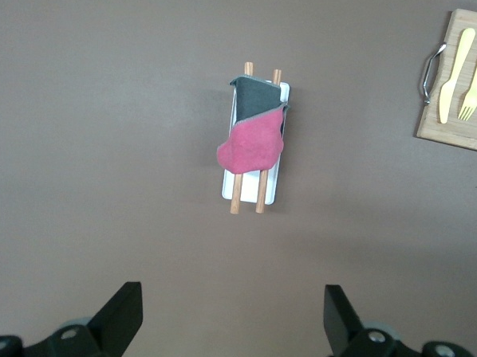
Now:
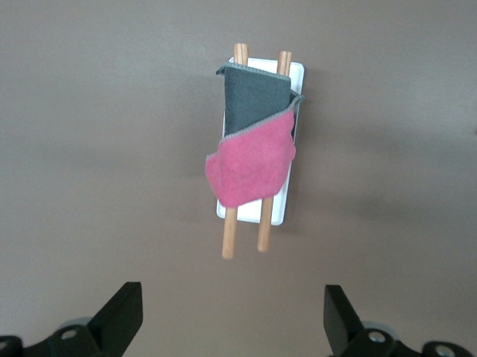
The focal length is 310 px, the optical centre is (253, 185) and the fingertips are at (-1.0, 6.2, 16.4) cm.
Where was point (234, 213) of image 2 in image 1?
[240, 178]
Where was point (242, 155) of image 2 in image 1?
[248, 135]
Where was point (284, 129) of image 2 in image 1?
[276, 121]
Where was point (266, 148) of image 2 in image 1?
[264, 132]
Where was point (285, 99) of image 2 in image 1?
[277, 100]
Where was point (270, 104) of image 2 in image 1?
[267, 103]
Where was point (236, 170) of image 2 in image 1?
[243, 146]
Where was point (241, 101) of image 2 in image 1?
[248, 99]
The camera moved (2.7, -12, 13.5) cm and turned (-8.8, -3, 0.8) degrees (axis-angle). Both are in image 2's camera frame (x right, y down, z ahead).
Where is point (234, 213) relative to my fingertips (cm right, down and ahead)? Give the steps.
Match in image 1: (240, 178)
Lens distortion: small
Without the rotation = (240, 178) rotated by (8.8, 3, -0.8) degrees = (256, 130)
Shift in y = 130 - 213 = -83 px
Pixels from centre = 130 - 185 = -55 px
Depth = (focal length × move down - pixels from centre × move ahead) / shift = (310 × (-12) - (-55) × 13.5) / (-83) = (-3720 - (-742.5)) / (-83) = -2977.5 / (-83) = 35.9 cm
Right of the camera = (x - centre x) × depth / focal length = (234 - 253) × 35.9 / 310 = -2.2 cm
Down from the camera = (y - centre y) × depth / focal length = (213 - 185) × 35.9 / 310 = 3.2 cm
From the fingertips = (right, down, depth) - fingertips = (-2.2, 3.2, 35.9) - (-1.0, 6.2, 16.4) = (-1.2, -3.0, 19.5) cm
Between the fingers? no
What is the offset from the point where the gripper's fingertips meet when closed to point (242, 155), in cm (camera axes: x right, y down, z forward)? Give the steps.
Match in image 1: (248, 135)
Lens distortion: small
Without the rotation = (248, 135) rotated by (8.8, 3, -0.8) degrees = (263, 84)
Shift in y = 84 - 155 = -71 px
Pixels from centre = 84 - 185 = -101 px
Depth = (focal length × move down - pixels from centre × move ahead) / shift = (310 × (-12) - (-101) × 13.5) / (-71) = (-3720 - (-1363.5)) / (-71) = -2356.5 / (-71) = 33.2 cm
Right of the camera = (x - centre x) × depth / focal length = (242 - 253) × 33.2 / 310 = -1.2 cm
Down from the camera = (y - centre y) × depth / focal length = (155 - 185) × 33.2 / 310 = -3.2 cm
From the fingertips = (right, down, depth) - fingertips = (-1.2, -3.2, 33.2) - (-1.0, 6.2, 16.4) = (-0.2, -9.4, 16.8) cm
Between the fingers? no
